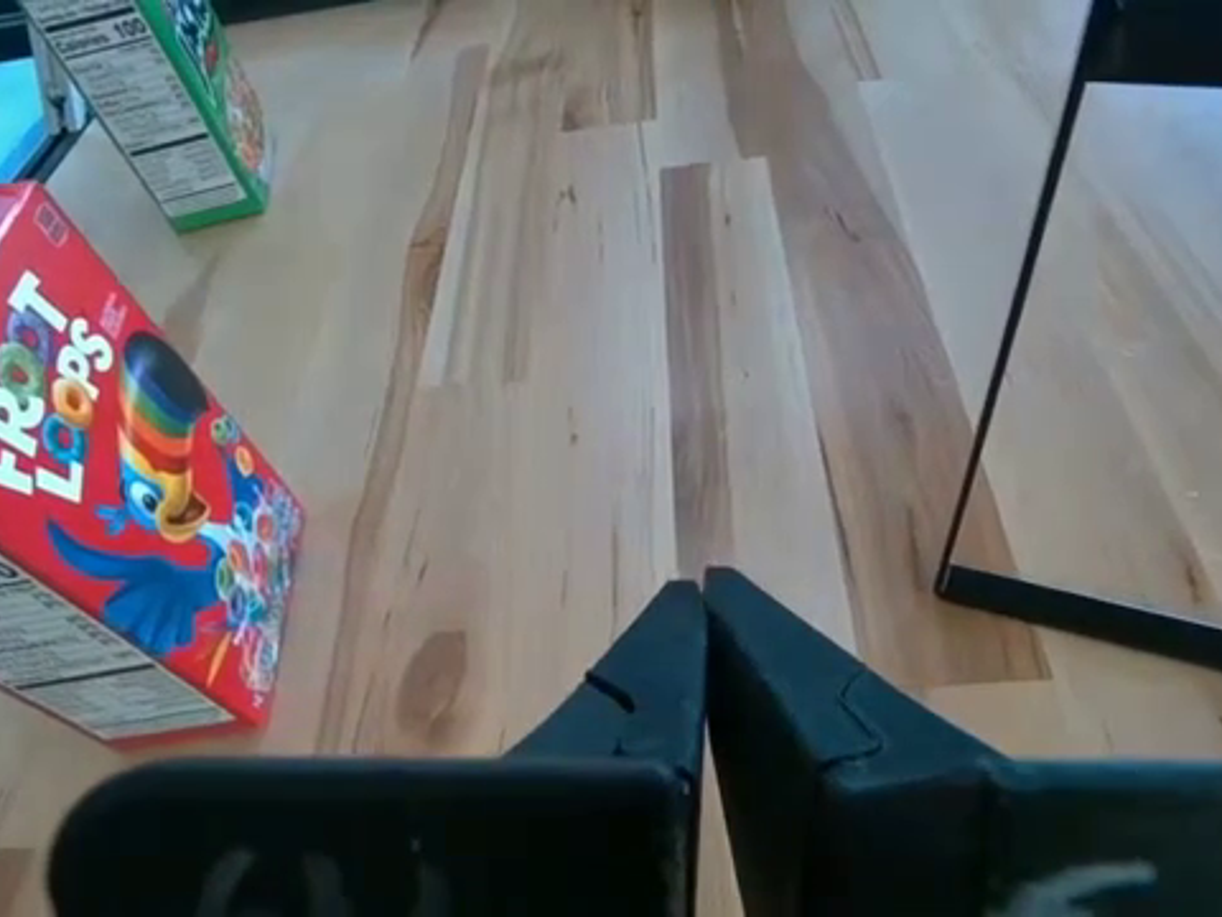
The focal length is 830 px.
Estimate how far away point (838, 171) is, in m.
0.326
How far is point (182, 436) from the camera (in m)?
0.201
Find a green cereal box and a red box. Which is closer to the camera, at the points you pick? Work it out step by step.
Green cereal box: pixel (141, 49), depth ~ 30.9 cm
Red box: pixel (52, 518), depth ~ 15.7 cm
Compare the depths: 15.7 < 30.9
Answer: red box
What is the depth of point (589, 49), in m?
0.419
